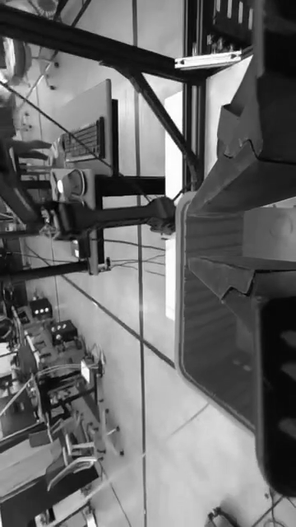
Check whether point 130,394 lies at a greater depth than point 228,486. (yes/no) Yes.
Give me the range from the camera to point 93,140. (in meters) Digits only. 1.17
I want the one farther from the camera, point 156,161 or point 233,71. point 156,161
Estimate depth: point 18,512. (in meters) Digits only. 4.48
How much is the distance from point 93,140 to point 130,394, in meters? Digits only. 3.26
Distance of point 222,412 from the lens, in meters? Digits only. 0.54
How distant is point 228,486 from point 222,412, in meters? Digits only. 2.33
